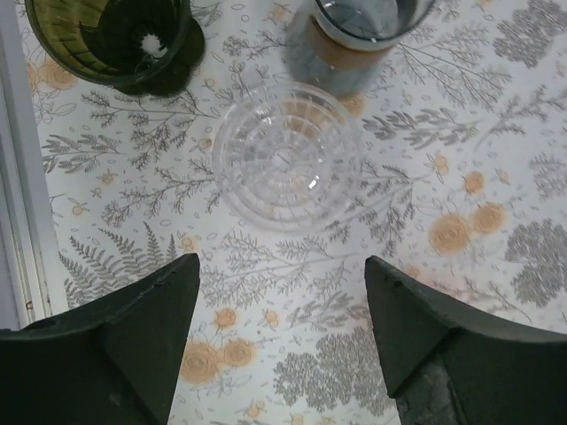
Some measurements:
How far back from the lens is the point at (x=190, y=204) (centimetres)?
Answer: About 32.4 centimetres from the camera.
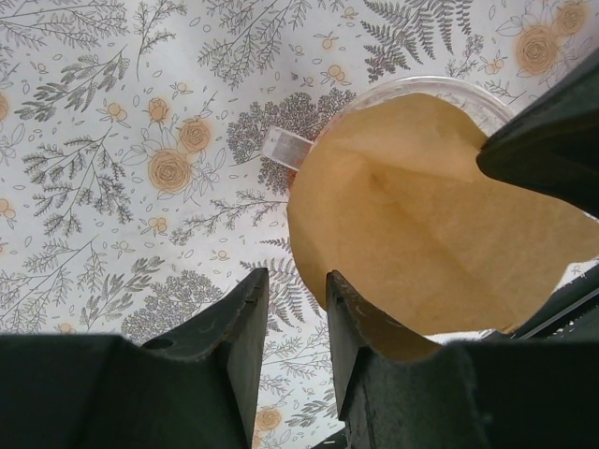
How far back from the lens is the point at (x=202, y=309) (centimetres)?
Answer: About 36.9 centimetres from the camera.
